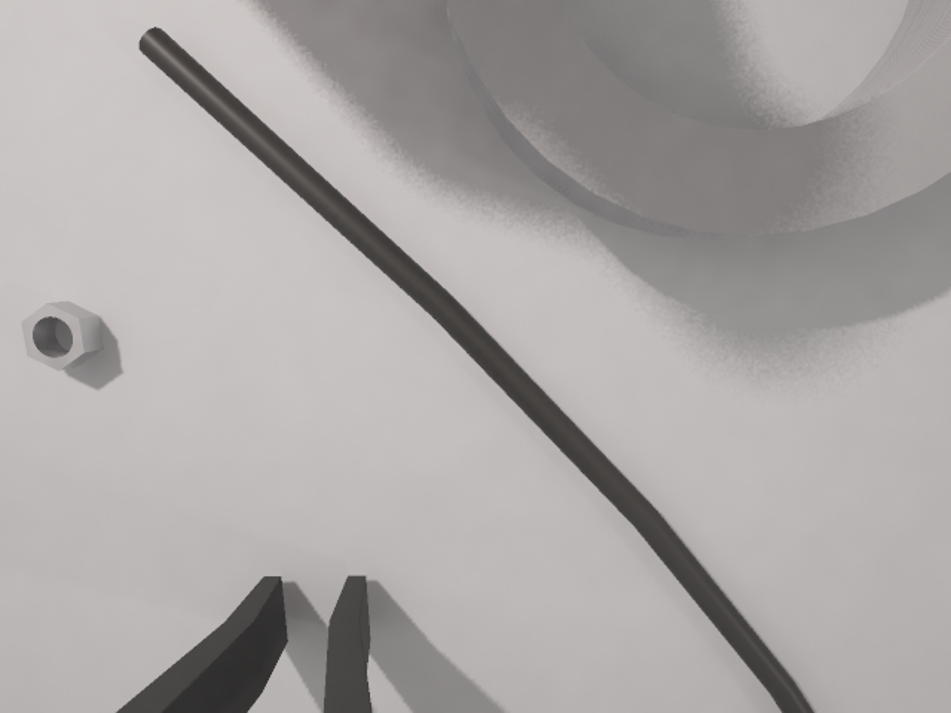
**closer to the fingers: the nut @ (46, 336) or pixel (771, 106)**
the nut @ (46, 336)

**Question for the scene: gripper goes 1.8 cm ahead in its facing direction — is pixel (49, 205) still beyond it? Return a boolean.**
false

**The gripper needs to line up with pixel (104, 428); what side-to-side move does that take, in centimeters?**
4.9 cm to the left

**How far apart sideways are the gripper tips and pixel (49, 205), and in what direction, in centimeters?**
5.6 cm to the left

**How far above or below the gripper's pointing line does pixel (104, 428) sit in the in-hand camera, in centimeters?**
4.2 cm up

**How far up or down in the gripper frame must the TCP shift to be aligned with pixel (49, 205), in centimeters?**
9.3 cm up

